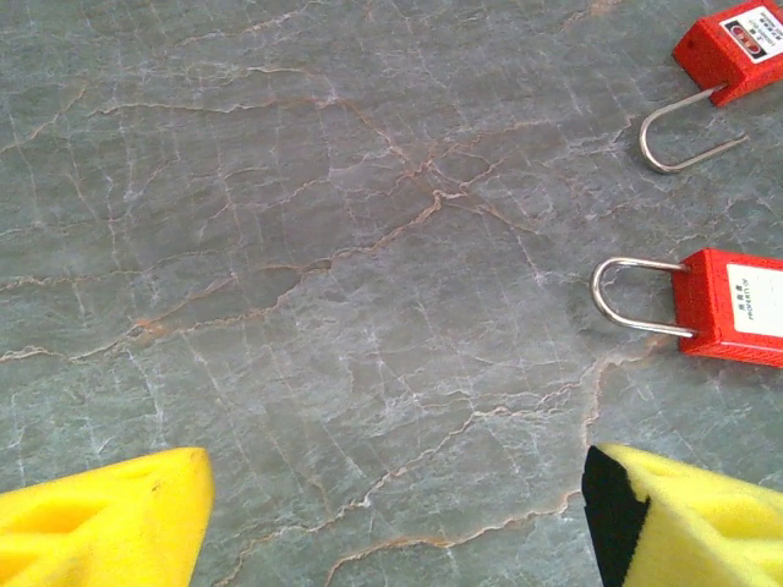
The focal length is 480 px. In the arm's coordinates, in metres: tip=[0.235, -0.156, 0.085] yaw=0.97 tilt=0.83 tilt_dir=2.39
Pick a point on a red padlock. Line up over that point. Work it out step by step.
Red padlock: at (729, 51)
Spot straight below the gripper: (360, 476)
Offset right in the picture ≈ 0.169 m
Offset up in the picture ≈ 0.182 m
Picture right, in the arm's axes = (cos(yaw), sin(yaw)) = (cos(0.97), sin(0.97)) = (0.565, 0.825)
Picture up, in the arm's axes = (-sin(yaw), cos(yaw)) = (-0.825, 0.565)
Move = offset right * picture right + offset up * picture up = 0.169 * (0.565, 0.825) + 0.182 * (-0.825, 0.565) = (-0.055, 0.242) m
Goal = tip + move = (0.235, -0.156) + (-0.055, 0.242) = (0.180, 0.086) m
Length of the move = sqrt((-0.055)^2 + 0.242^2) = 0.248 m
Lined up to begin with (within 0.02 m)? 0.248 >= 0.02, so no
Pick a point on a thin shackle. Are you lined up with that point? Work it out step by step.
Thin shackle: at (667, 329)
Spot straight below the gripper: (360, 476)
Offset right in the picture ≈ 0.120 m
Offset up in the picture ≈ 0.052 m
Picture right, in the arm's axes = (cos(yaw), sin(yaw)) = (cos(0.97), sin(0.97)) = (0.565, 0.825)
Picture up, in the arm's axes = (-sin(yaw), cos(yaw)) = (-0.825, 0.565)
Move = offset right * picture right + offset up * picture up = 0.120 * (0.565, 0.825) + 0.052 * (-0.825, 0.565) = (0.025, 0.128) m
Goal = tip + move = (0.235, -0.156) + (0.025, 0.128) = (0.260, -0.028) m
Length of the move = sqrt(0.025^2 + 0.128^2) = 0.130 m
Lined up (within 0.02 m)? 0.130 >= 0.02, so no
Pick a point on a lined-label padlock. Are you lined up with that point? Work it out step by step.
Lined-label padlock: at (727, 292)
Spot straight below the gripper: (360, 476)
Offset right in the picture ≈ 0.135 m
Offset up in the picture ≈ 0.062 m
Picture right, in the arm's axes = (cos(yaw), sin(yaw)) = (cos(0.97), sin(0.97)) = (0.565, 0.825)
Picture up, in the arm's axes = (-sin(yaw), cos(yaw)) = (-0.825, 0.565)
Move = offset right * picture right + offset up * picture up = 0.135 * (0.565, 0.825) + 0.062 * (-0.825, 0.565) = (0.025, 0.146) m
Goal = tip + move = (0.235, -0.156) + (0.025, 0.146) = (0.260, -0.010) m
Length of the move = sqrt(0.025^2 + 0.146^2) = 0.148 m
Lined up (within 0.02 m)? 0.148 >= 0.02, so no
